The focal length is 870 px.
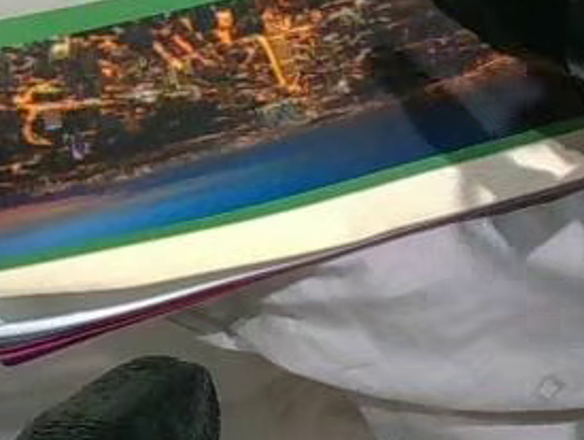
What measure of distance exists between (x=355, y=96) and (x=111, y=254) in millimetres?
92

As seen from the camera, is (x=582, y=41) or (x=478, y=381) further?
(x=478, y=381)

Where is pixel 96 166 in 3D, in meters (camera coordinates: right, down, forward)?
(-0.057, -0.015, 0.268)

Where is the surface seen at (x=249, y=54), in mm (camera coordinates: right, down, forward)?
(-12, -52, 283)

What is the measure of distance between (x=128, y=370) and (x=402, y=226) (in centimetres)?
18.9

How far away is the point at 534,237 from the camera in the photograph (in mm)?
288

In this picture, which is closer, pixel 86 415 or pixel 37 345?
pixel 86 415

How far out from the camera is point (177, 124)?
27.4cm

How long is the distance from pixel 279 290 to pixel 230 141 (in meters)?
0.048

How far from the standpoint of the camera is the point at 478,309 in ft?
0.947

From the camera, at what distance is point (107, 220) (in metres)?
0.263

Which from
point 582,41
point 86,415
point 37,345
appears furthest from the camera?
point 37,345

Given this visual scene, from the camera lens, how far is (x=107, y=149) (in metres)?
0.269

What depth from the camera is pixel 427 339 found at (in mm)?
288

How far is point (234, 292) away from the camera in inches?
10.67

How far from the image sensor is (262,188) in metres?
0.272

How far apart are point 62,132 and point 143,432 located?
201mm

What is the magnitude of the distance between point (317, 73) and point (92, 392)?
209mm

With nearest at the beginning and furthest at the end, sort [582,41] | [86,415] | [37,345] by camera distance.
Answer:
[86,415], [582,41], [37,345]

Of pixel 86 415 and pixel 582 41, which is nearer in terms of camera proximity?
pixel 86 415

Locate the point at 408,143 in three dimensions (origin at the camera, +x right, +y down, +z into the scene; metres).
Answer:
(0.039, -0.025, 0.283)

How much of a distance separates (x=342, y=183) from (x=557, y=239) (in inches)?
3.08

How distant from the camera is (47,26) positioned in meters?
0.277
